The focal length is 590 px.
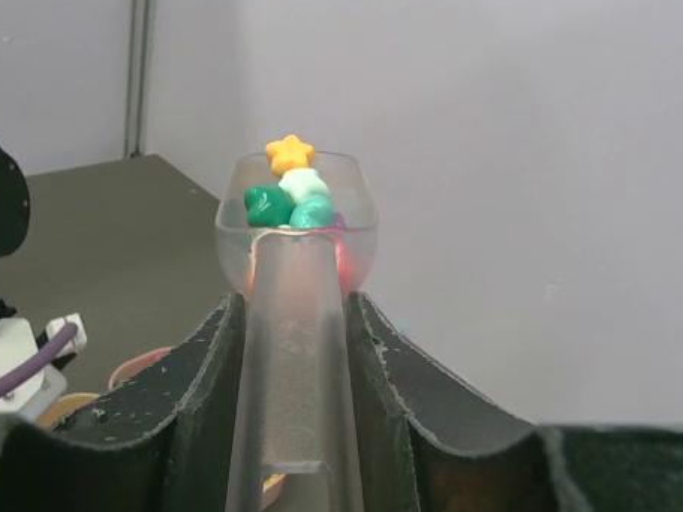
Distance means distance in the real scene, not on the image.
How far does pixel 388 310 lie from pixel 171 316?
0.924 feet

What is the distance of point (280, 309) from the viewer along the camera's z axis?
0.146m

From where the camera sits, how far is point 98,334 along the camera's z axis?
652 millimetres

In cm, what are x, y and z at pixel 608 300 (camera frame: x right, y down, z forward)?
(26.3, 4.3, 59.2)

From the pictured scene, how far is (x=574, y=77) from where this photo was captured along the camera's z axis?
0.552 metres

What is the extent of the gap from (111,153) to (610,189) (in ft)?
2.809

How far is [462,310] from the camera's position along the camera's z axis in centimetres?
71.2

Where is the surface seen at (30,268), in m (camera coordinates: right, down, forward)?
(-0.389, 0.016, 0.714)

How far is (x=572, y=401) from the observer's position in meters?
0.650

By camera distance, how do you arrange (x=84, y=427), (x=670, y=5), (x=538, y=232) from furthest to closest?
(x=538, y=232), (x=670, y=5), (x=84, y=427)

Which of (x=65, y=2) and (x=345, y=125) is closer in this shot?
(x=345, y=125)

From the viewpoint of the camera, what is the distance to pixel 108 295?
2.323 feet

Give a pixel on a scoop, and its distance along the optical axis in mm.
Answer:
(292, 360), 131 mm

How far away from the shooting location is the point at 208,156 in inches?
37.86

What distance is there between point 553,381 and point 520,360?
4.1cm

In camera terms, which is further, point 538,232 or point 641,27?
point 538,232

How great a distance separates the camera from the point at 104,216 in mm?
849

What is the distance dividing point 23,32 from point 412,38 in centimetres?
60.0
